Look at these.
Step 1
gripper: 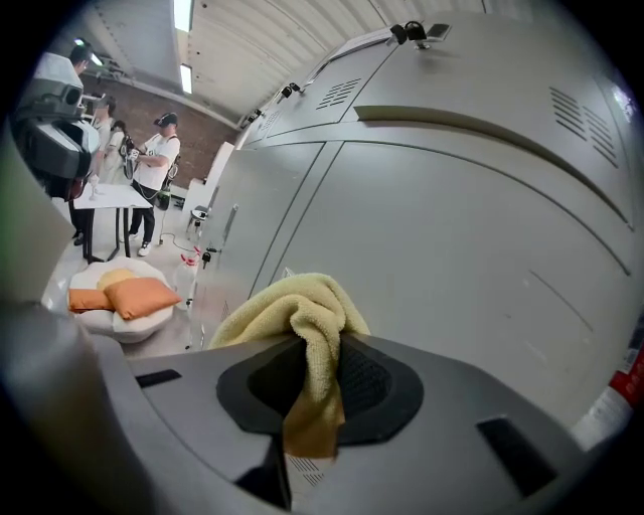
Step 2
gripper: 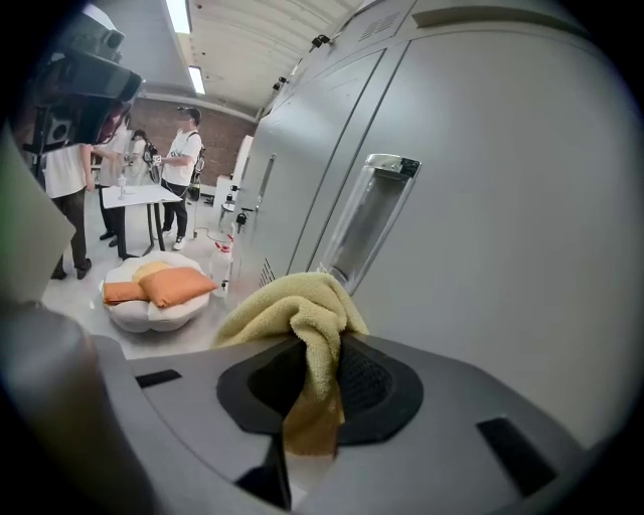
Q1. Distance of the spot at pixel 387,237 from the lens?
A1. 0.087 m

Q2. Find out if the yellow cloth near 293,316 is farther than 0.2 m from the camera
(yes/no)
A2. No

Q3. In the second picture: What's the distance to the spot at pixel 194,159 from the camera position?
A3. 1.277 m

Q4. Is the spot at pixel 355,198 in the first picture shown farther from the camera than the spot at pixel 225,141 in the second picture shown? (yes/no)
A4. No

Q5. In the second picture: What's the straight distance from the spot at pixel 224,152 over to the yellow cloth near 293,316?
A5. 5.452 m

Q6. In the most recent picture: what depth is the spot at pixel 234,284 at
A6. 0.533 m

